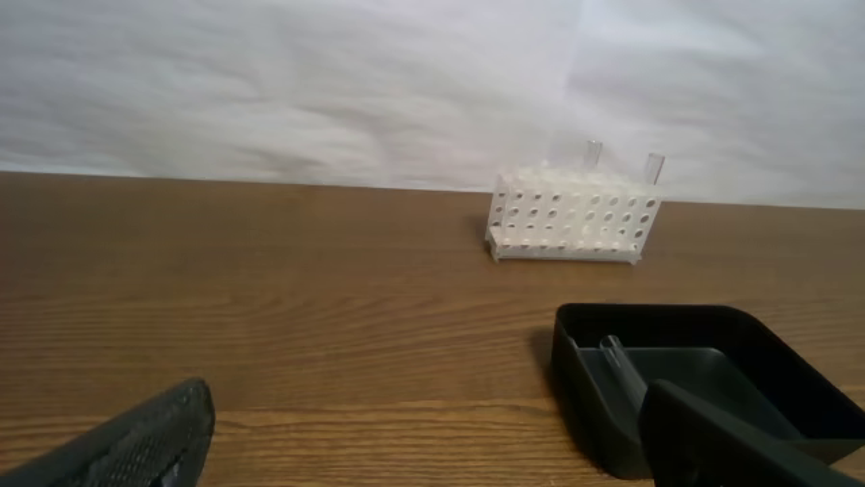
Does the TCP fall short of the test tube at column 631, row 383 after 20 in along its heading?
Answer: no
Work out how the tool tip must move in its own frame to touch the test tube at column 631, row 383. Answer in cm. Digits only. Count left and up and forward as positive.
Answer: [-15.8, -17.5, 19.2]
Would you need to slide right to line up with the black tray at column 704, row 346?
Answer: yes
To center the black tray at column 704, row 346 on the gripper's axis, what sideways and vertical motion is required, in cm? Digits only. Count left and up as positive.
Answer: [-24.6, -18.1]
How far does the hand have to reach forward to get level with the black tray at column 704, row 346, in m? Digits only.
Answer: 0.245
